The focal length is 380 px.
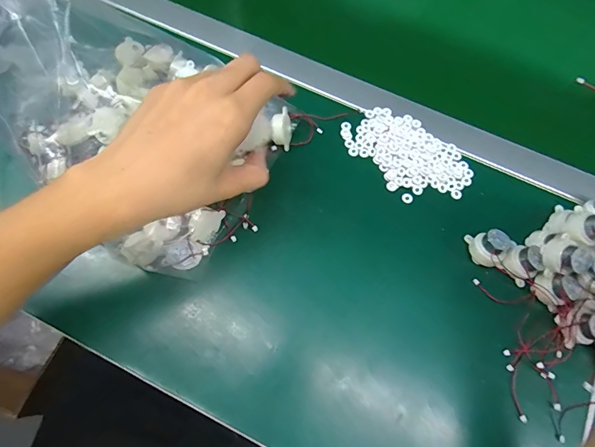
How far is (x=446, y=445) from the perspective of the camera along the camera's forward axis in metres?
0.341

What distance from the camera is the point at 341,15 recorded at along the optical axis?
808mm

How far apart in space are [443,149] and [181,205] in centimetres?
29.5

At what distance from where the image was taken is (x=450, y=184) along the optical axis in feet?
1.312

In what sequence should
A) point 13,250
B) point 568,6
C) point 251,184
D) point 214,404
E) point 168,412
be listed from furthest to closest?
point 568,6, point 168,412, point 214,404, point 251,184, point 13,250

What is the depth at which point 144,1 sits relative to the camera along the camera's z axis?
1.742 ft

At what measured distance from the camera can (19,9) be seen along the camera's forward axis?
0.291 metres

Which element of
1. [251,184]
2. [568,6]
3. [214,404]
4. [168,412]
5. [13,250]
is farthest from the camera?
[568,6]

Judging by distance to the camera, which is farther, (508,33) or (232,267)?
(508,33)

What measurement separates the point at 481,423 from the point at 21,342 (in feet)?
2.985

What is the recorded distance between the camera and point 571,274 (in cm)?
34.4

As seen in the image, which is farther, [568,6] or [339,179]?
[568,6]

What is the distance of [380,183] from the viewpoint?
1.309 ft

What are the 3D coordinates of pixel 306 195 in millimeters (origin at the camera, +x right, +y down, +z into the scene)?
(10, -29, 394)

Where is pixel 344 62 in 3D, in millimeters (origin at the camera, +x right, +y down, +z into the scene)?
(107, -368, 861)

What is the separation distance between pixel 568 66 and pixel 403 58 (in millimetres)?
323

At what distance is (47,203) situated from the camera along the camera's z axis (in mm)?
229

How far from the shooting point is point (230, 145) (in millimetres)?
245

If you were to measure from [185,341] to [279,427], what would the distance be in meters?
0.118

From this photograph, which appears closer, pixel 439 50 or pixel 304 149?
pixel 304 149

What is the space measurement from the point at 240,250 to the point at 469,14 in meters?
0.723

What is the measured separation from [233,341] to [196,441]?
0.191 meters

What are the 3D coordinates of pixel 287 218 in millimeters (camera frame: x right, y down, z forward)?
(-10, -5, 387)
